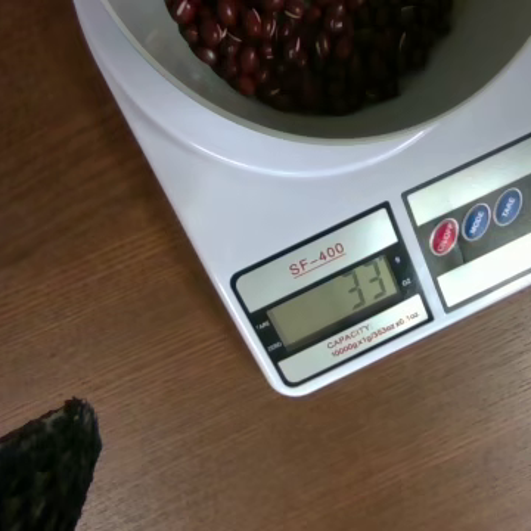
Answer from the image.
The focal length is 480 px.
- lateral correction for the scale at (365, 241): right
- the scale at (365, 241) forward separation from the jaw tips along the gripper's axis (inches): 4.0
